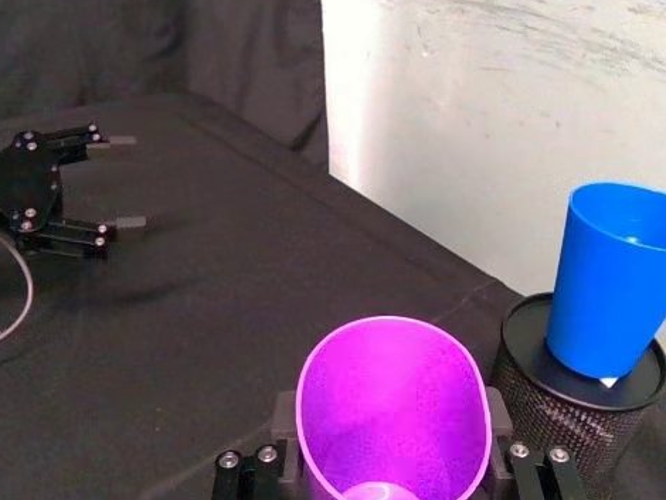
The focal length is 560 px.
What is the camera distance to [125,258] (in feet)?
1.62

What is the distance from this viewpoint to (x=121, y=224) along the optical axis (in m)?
0.37

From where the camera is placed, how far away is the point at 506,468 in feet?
0.47

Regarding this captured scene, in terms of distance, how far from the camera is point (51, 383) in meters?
0.38

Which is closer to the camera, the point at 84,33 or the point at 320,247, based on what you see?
the point at 320,247

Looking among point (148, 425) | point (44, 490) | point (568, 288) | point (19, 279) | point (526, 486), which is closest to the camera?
point (526, 486)

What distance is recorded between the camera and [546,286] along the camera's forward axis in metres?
0.80

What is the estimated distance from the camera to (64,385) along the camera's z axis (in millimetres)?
377

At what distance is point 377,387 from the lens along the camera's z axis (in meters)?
0.17

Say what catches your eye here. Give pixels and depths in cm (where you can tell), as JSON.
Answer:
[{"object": "purple cup", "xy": [391, 422], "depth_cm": 18.0}, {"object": "blue cup", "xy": [621, 276], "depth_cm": 23.4}, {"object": "black wire-mesh pen holder", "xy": [581, 421]}]

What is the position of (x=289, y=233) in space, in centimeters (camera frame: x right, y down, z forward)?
(-4.2, -1.7, 54.5)

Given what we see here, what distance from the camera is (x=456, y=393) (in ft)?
0.54

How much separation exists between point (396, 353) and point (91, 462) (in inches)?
9.71

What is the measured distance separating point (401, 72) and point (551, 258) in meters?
0.38

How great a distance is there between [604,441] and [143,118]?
683 millimetres

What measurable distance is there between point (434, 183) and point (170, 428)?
669 millimetres

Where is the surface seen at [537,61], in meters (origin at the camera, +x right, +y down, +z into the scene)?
(0.260, -0.239, 0.691)

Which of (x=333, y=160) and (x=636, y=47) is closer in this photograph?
(x=636, y=47)
